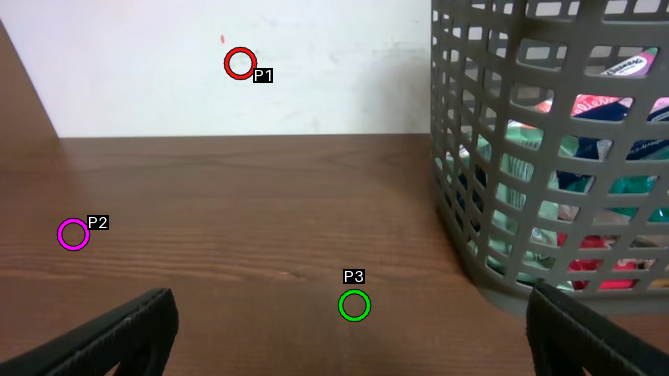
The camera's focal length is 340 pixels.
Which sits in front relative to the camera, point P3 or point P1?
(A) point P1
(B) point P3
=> (B)
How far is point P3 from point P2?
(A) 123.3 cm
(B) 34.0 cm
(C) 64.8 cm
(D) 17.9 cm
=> (B)
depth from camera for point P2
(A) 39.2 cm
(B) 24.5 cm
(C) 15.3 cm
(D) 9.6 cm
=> (A)
